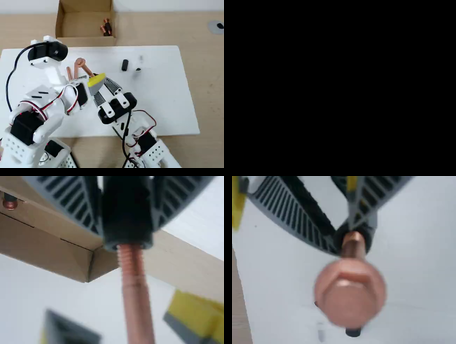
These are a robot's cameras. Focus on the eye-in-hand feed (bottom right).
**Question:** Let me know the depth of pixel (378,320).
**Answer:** 0.334 metres.

